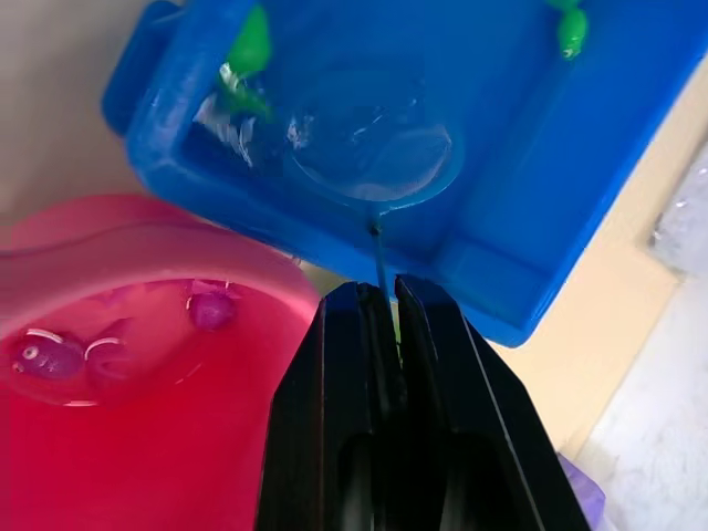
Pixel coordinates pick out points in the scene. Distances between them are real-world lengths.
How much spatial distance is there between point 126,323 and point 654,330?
59.1 centimetres

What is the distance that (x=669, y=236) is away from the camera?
0.453 m

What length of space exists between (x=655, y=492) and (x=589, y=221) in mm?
552

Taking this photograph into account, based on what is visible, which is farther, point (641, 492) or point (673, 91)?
point (641, 492)

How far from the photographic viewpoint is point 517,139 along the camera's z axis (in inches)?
9.59

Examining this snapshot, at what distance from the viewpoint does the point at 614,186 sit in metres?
0.210

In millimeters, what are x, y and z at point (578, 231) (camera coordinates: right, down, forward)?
(111, -15, 213)

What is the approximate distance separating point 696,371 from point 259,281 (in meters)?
0.656

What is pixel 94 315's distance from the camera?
6.33 inches

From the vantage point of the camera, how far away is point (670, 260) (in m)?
0.477

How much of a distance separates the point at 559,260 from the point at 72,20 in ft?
0.731

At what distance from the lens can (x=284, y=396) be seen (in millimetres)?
63

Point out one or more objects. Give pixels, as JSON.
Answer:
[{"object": "net", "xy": [373, 148]}]

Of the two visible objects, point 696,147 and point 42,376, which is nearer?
point 42,376

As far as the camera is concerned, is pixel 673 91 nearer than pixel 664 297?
Yes

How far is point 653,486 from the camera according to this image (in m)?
0.563

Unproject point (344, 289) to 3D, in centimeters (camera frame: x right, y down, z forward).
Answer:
(-0.2, 0.5, 8.3)

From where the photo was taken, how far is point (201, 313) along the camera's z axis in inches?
7.05
